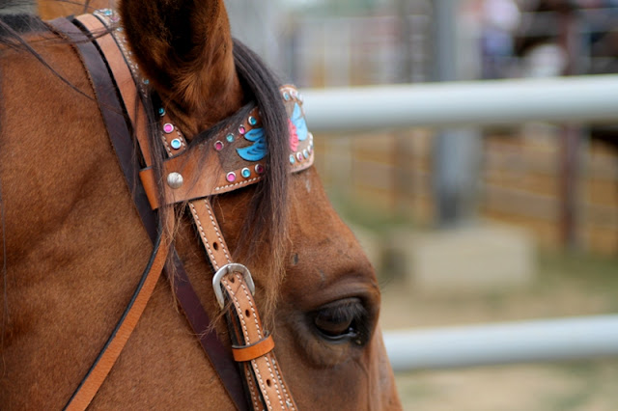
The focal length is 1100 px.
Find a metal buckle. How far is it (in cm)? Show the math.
Location: (226, 272)
Endpoints: (214, 288), (248, 270)
Size in pixels = sqrt((248 - 214)**2 + (288 - 270)**2) = 38 px
Physical size ~ 3.2 cm
Depth = focal length * physical size / size in pixels = 1100 * 3.2 / 38 = 92.6 cm
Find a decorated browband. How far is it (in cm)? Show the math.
Location: (219, 151)
Endpoints: (125, 101), (304, 169)
Size in pixels = sqrt((304 - 125)**2 + (169 - 101)**2) = 191 px
Physical size ~ 16.1 cm
Depth = focal length * physical size / size in pixels = 1100 * 16.1 / 191 = 92.7 cm
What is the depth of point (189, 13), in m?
0.865
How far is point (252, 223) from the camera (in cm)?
92.7
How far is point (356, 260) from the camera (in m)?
0.963
